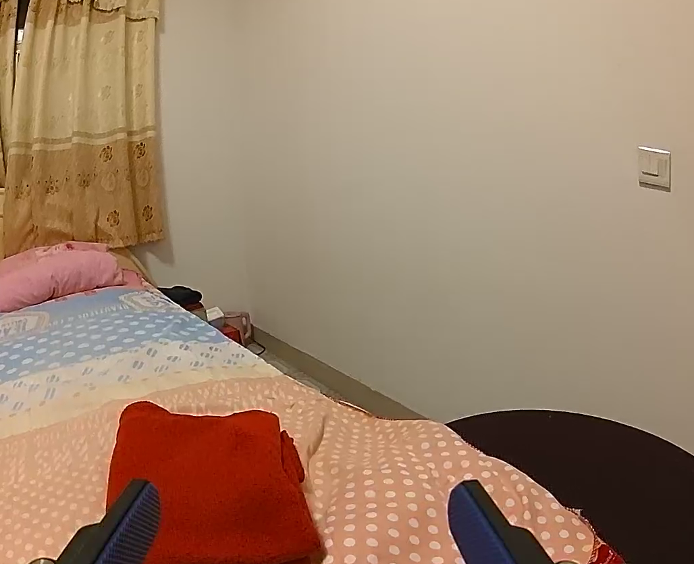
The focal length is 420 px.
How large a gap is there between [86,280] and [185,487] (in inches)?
49.41

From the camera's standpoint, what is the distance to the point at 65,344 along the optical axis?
0.747m

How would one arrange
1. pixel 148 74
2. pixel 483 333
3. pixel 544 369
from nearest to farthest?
pixel 544 369
pixel 483 333
pixel 148 74

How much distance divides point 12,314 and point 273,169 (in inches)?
49.19

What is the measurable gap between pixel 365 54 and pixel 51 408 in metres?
1.416

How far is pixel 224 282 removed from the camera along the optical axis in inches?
84.22

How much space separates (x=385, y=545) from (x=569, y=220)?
0.931 metres

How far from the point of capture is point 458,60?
108.8 centimetres

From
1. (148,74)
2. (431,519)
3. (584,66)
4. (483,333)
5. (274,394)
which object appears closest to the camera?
(431,519)

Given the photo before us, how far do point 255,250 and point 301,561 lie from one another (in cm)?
190.8

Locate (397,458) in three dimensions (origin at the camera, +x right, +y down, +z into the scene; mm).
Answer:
(55, 177, 395)

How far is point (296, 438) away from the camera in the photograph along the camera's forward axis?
1.515 feet

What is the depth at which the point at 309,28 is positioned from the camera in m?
1.520

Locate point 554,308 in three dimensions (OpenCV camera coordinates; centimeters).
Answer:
(54.8, 4.5, 100.3)

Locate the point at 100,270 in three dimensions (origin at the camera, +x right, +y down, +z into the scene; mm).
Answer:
(-872, -78, 1313)

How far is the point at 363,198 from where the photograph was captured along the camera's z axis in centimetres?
147.0

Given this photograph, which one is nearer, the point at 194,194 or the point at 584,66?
the point at 584,66

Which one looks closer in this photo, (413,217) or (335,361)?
(413,217)

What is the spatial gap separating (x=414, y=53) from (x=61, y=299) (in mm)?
1399

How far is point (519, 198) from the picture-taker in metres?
1.039

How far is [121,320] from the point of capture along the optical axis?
90.8 centimetres

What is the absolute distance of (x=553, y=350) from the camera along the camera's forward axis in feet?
3.332

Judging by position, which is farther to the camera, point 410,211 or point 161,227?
point 161,227
